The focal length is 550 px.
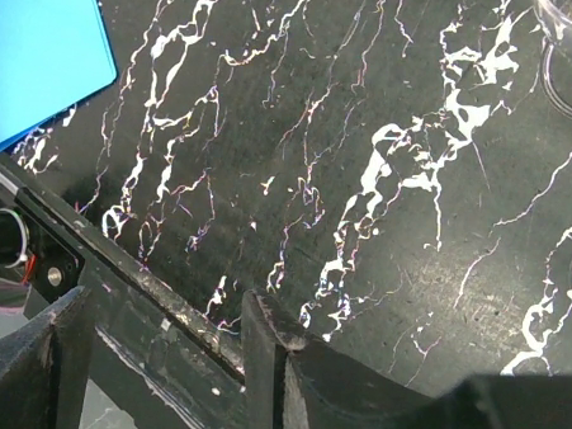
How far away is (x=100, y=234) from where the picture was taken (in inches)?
20.62

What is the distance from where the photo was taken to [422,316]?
0.39m

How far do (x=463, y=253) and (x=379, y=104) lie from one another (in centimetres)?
11.4

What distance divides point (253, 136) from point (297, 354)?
358 millimetres

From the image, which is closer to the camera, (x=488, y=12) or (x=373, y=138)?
(x=488, y=12)

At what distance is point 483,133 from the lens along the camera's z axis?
0.37m

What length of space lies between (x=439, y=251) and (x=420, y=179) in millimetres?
50

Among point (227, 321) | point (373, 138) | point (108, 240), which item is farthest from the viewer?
point (108, 240)

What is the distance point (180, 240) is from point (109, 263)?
0.10m

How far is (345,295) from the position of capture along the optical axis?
417mm

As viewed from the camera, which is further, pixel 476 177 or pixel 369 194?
pixel 369 194

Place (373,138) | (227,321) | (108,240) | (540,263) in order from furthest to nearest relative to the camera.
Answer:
(108,240) > (227,321) > (373,138) > (540,263)

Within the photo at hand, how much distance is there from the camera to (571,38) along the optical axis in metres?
0.17

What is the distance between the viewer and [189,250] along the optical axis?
478 mm

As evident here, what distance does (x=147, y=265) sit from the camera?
1.640ft

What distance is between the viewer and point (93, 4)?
0.50 meters

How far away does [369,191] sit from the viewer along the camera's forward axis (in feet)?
1.33

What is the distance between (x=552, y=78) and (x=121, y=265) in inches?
14.85

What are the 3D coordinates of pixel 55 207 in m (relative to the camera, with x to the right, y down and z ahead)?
(-0.244, -0.008, 0.551)

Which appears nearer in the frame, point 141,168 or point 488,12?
point 488,12

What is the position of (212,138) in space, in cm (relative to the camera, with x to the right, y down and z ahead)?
(-6.2, -6.3, 45.8)

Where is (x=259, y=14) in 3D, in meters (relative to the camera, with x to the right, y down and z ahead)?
(-0.022, -0.154, 0.431)

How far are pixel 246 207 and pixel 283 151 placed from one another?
55mm
